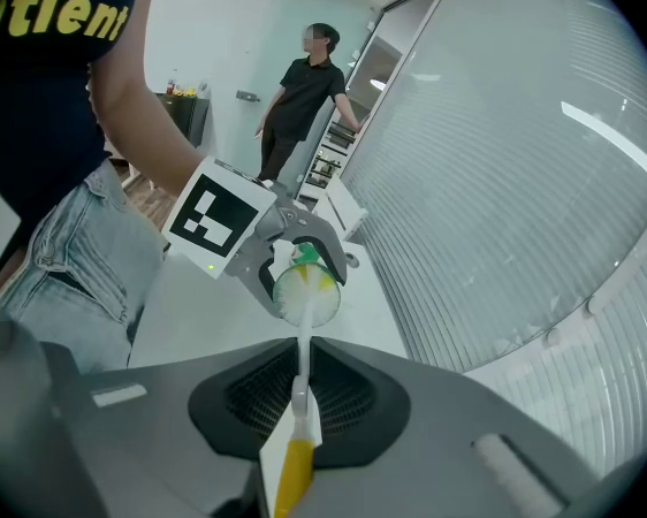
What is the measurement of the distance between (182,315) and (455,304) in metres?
0.62

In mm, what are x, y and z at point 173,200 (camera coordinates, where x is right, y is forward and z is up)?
(-1422, 1249, 551)

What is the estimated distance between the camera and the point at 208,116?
3.836 ft

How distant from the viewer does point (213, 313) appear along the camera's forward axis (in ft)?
0.95

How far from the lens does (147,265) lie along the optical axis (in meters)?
0.22

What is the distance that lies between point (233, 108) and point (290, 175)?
941mm

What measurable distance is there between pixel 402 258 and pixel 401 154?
42.6 centimetres

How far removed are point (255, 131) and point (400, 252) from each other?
175.4 cm

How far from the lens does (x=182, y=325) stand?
0.806 feet

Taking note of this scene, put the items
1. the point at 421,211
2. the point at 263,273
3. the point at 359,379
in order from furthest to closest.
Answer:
the point at 421,211, the point at 263,273, the point at 359,379

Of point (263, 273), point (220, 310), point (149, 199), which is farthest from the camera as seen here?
point (149, 199)

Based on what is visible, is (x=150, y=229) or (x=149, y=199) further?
(x=149, y=199)

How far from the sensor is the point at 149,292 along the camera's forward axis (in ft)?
0.78

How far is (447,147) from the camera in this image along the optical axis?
43.9 cm

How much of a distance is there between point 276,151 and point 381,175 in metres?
0.94

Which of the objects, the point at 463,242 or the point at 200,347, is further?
the point at 463,242

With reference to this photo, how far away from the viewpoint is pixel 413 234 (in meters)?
0.55

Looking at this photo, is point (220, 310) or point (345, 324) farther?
point (345, 324)

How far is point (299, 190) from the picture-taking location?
2014 mm

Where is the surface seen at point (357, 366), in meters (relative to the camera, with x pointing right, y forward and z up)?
(0.015, 0.066, -0.045)

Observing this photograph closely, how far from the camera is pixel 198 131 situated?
1158 millimetres

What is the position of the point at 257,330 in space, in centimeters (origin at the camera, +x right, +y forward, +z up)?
(-12.7, 30.9, -14.2)

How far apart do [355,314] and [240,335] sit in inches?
10.89
